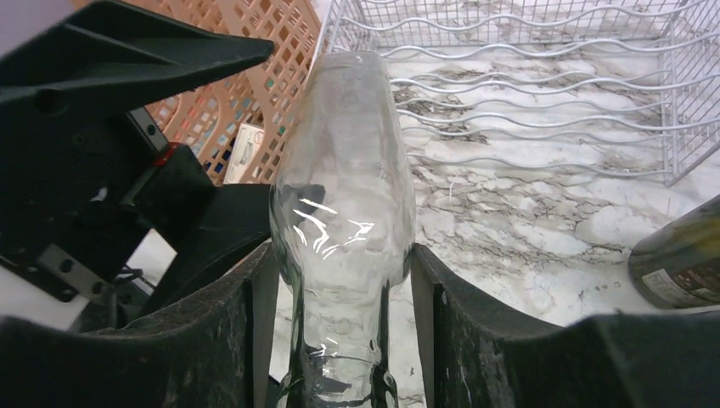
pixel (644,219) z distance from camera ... 38 centimetres.
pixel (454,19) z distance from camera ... 54 centimetres.
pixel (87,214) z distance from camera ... 18 centimetres.
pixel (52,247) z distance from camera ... 15 centimetres.
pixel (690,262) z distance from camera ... 26 centimetres.
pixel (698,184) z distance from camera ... 38 centimetres.
